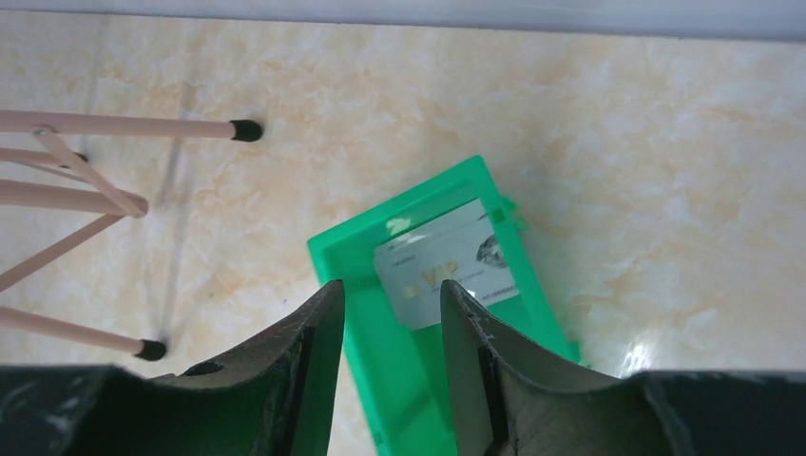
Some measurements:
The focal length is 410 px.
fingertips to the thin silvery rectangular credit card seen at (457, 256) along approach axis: 86 mm
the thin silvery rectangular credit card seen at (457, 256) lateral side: right
